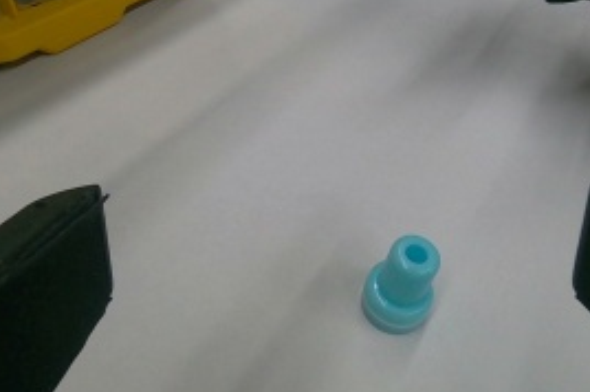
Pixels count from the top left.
**Question:** In this picture, how far from the camera is the blue spool at (399, 287)? Roughly is fine.
**Answer:** It's about 17 centimeters away.

**Question:** Quick check: the blue spool at (399, 287) wider than 5.3 centimeters? Write 1 for yes and 0 for no.
**Answer:** 0

